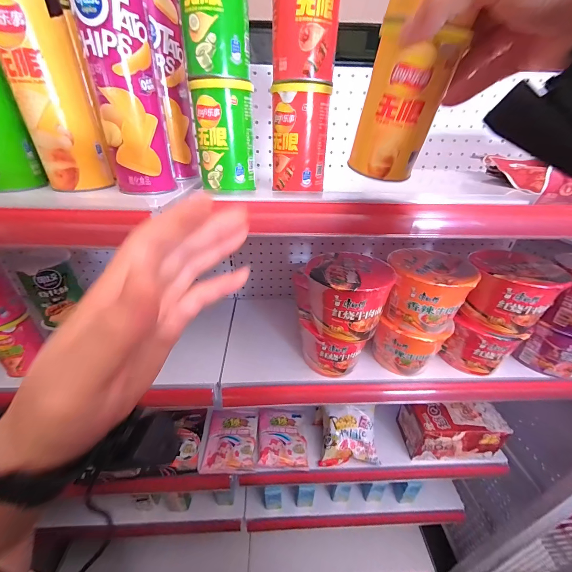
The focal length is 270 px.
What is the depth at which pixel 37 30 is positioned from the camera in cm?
25.7

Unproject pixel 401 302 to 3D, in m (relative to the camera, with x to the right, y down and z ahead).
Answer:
(0.187, 0.027, 0.434)

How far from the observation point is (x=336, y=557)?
1.13 metres

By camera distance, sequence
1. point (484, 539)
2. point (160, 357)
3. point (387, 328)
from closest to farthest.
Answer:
1. point (160, 357)
2. point (387, 328)
3. point (484, 539)

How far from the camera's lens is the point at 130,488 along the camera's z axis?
0.61m

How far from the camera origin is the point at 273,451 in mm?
670

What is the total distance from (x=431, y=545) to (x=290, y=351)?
3.921 feet

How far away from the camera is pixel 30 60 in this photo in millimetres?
261

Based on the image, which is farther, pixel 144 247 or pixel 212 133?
pixel 212 133

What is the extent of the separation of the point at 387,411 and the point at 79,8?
105.9 centimetres

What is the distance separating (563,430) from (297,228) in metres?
0.85

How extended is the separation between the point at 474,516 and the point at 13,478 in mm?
1331

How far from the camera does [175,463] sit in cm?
64.2

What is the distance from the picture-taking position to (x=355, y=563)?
3.649ft

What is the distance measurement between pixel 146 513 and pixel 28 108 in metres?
1.02

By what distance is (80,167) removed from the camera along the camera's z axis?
31.1 cm

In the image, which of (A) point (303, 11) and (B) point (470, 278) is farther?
(B) point (470, 278)

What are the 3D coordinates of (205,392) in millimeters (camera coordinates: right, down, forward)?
(-158, 208, 523)

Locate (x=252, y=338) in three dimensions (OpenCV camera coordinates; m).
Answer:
(-0.073, 0.115, 0.587)

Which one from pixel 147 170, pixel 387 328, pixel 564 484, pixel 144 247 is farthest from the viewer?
pixel 564 484

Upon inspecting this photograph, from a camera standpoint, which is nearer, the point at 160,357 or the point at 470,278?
the point at 160,357

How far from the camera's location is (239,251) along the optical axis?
65.1cm

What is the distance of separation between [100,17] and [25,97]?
118 mm
